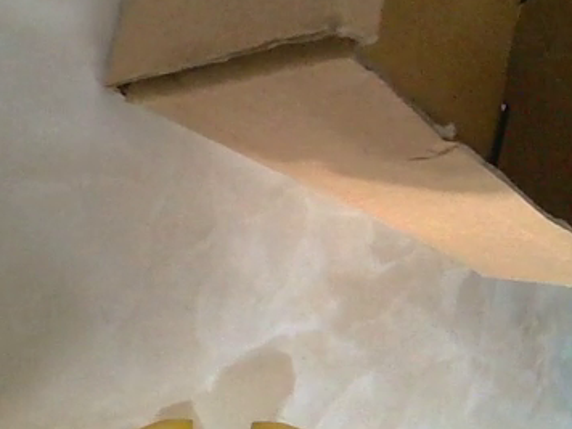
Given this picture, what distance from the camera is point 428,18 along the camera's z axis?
182 millimetres

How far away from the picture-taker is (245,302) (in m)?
0.14

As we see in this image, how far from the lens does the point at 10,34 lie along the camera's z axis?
0.10 metres

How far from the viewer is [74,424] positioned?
0.11 metres

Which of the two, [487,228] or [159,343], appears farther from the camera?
[487,228]

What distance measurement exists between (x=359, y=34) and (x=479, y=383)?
0.578ft

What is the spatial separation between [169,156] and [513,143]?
135 mm

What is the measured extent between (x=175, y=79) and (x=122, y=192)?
0.03 metres

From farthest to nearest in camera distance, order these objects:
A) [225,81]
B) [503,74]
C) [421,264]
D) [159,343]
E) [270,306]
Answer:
[503,74] > [421,264] > [270,306] > [159,343] > [225,81]

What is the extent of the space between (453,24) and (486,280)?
8.6 centimetres

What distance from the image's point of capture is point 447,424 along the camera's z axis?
8.14 inches

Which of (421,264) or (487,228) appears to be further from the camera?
(421,264)

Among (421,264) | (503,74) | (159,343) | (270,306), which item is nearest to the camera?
(159,343)

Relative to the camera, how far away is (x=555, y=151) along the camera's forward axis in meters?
0.20

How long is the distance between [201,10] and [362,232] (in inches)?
3.49

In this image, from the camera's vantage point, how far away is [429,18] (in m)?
0.18

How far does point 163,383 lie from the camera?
12.0 cm

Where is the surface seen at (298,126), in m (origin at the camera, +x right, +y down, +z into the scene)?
(0.002, -0.015, 0.107)

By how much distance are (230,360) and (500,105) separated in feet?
0.45

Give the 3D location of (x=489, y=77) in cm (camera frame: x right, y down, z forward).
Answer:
(6.5, -4.4, 21.2)

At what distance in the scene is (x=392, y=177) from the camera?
0.406 ft

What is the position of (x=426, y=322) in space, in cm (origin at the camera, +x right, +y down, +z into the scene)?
(4.2, 3.2, 19.4)

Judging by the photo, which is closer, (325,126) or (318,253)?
(325,126)
